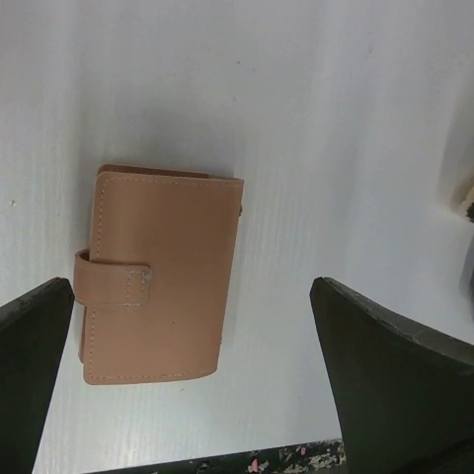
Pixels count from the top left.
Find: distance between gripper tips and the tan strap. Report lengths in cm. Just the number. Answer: 5.7
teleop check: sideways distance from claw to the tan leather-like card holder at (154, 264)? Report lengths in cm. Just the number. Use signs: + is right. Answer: -1.7
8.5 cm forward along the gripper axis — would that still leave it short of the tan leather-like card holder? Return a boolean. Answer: false
